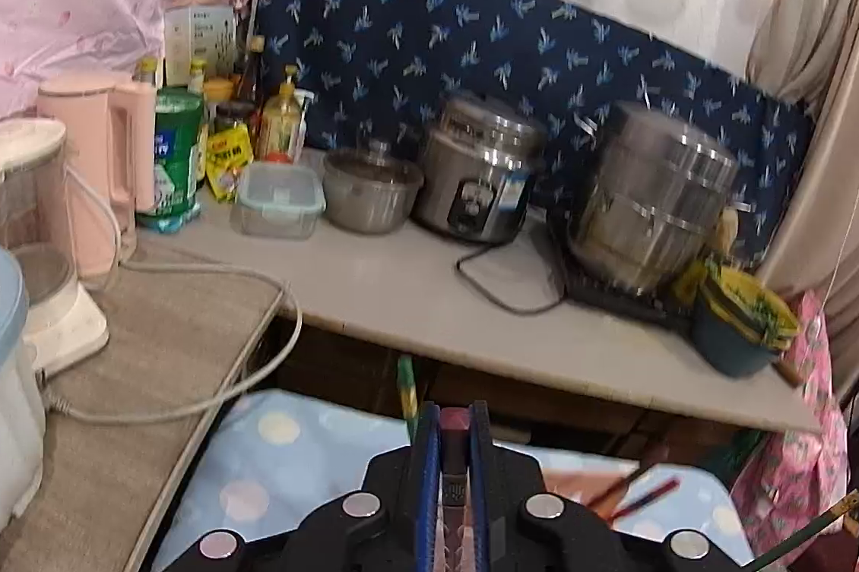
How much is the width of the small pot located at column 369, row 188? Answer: 17.2 centimetres
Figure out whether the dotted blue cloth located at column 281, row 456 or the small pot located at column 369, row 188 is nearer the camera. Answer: the dotted blue cloth
